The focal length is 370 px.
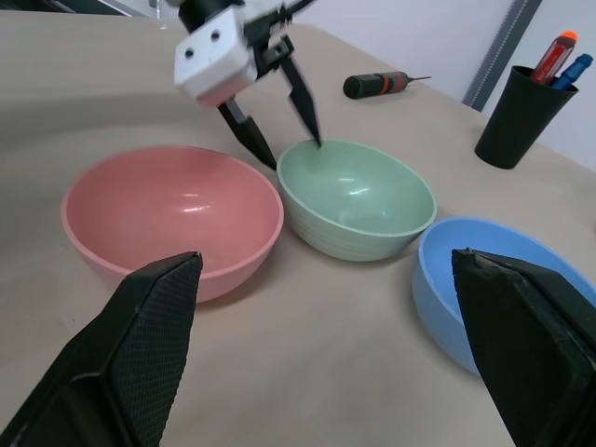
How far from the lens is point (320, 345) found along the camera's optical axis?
24.0 centimetres

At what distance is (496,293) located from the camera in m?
0.08

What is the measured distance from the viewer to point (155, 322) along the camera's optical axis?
71 mm

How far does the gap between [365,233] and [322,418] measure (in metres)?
0.12

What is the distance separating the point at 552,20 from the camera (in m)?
0.76

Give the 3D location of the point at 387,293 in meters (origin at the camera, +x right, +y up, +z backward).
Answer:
(0.074, -0.055, -0.285)

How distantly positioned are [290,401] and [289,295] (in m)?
0.07

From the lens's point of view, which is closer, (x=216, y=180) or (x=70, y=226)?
(x=70, y=226)

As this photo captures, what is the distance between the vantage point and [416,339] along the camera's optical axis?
0.26 metres

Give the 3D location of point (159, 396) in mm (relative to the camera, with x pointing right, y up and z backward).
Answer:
(-26, -34, -71)

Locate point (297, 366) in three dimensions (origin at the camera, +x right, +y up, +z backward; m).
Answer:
(0.003, -0.088, -0.226)

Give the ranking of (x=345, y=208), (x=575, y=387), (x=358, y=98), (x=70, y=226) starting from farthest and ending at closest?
(x=358, y=98)
(x=345, y=208)
(x=70, y=226)
(x=575, y=387)

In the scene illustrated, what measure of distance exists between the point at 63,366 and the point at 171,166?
24.9 centimetres

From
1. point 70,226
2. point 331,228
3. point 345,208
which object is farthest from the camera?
point 345,208

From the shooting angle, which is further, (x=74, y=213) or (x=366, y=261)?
(x=366, y=261)

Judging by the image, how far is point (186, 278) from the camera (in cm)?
9.1

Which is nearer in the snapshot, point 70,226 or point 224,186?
point 70,226

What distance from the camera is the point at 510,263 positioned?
3.14 inches

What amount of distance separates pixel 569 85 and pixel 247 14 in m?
0.43

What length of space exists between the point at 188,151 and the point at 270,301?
0.13 metres

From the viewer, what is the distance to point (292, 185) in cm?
33.3

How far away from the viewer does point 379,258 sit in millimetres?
291

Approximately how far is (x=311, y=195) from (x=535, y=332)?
29.1 centimetres
